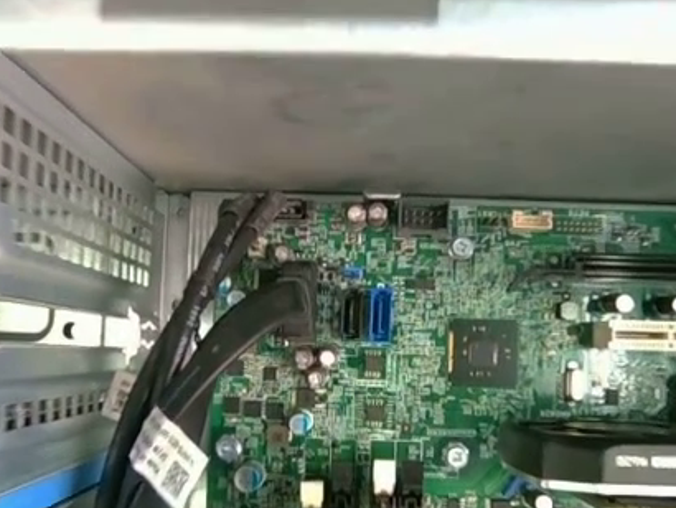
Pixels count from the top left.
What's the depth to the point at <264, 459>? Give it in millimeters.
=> 202 mm.
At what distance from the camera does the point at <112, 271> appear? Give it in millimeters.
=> 176 mm.
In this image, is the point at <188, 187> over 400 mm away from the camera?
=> No.
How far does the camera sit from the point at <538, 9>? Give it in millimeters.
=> 63 mm.
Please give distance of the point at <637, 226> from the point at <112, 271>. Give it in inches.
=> 6.4 in.
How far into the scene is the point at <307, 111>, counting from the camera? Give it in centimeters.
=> 15.2 cm.
